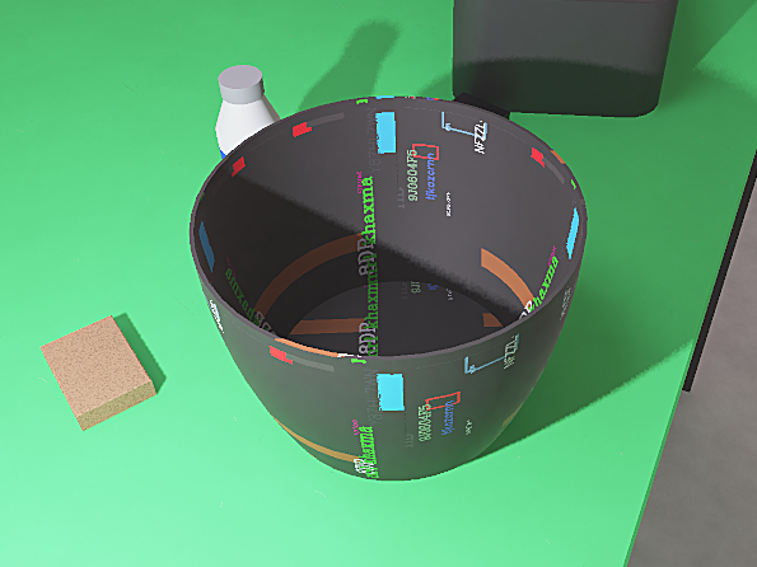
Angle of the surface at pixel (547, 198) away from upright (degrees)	4
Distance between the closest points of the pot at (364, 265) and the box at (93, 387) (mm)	68
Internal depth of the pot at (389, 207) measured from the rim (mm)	142
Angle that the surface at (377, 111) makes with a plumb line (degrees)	1
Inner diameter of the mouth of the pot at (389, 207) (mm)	215
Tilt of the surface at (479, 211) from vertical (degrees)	10
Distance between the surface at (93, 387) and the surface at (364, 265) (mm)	198
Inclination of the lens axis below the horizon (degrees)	46
